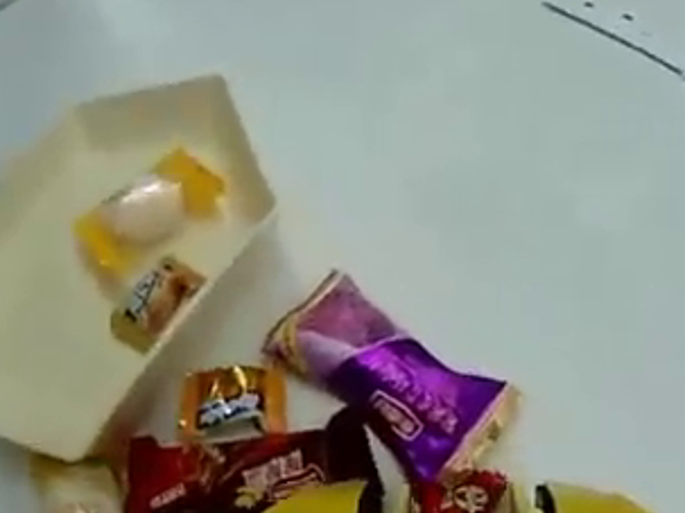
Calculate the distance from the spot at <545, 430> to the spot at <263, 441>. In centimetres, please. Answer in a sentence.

From the spot at <545, 430> to the spot at <263, 441> it is 9.3 cm.

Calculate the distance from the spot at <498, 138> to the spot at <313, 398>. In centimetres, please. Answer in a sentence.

From the spot at <498, 138> to the spot at <313, 398> it is 15.6 cm.

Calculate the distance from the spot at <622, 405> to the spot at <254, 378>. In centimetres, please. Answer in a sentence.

From the spot at <622, 405> to the spot at <254, 378> it is 13.0 cm.

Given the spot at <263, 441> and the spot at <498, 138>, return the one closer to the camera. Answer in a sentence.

Weighing the spot at <263, 441> against the spot at <498, 138> for camera distance, the nearer is the spot at <263, 441>.

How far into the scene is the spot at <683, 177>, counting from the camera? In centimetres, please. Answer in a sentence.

From the viewpoint of this photo, the spot at <683, 177> is 19.5 cm away.

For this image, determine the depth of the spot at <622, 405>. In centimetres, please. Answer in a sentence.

The camera sees the spot at <622, 405> at a depth of 13.9 cm.

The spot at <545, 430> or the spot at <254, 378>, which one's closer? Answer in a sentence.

Weighing the spot at <254, 378> against the spot at <545, 430> for camera distance, the nearer is the spot at <545, 430>.

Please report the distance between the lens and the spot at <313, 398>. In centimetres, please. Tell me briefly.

The spot at <313, 398> is at a depth of 16.0 cm.

